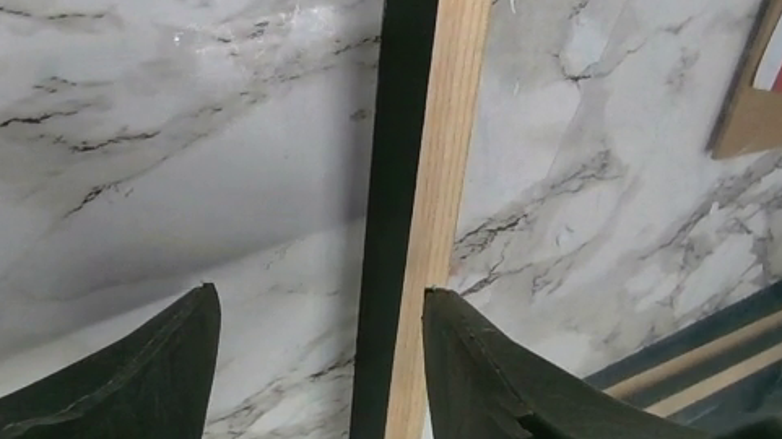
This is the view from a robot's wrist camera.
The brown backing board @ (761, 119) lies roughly 203 mm from the fingertips.
